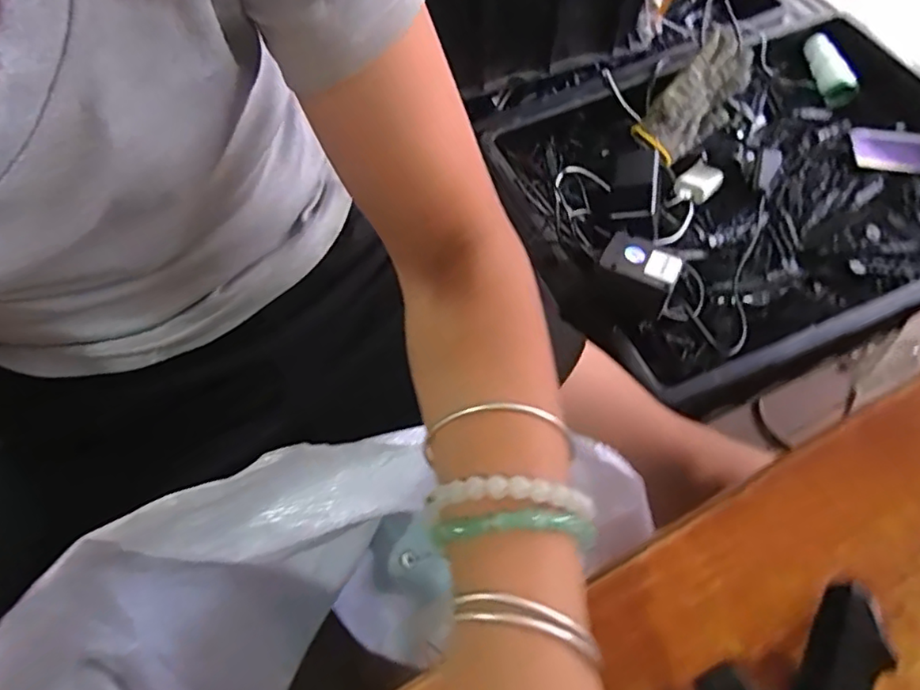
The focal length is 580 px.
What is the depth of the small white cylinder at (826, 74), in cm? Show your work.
Edge pixels: (808, 38), (848, 102)
Actual span ≈ 10.7 cm
Apparent span = sqrt((848 - 808)^2 + (102 - 38)^2) = 75 px
Depth = focal length * actual span / apparent span = 580 * 10.7 / 75 = 82.7 cm
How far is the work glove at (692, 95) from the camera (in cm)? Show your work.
Edge pixels: (747, 43), (656, 151)
Actual span ≈ 18.5 cm
Apparent span = sqrt((747 - 656)^2 + (151 - 43)^2) = 141 px
Depth = focal length * actual span / apparent span = 580 * 18.5 / 141 = 76.1 cm
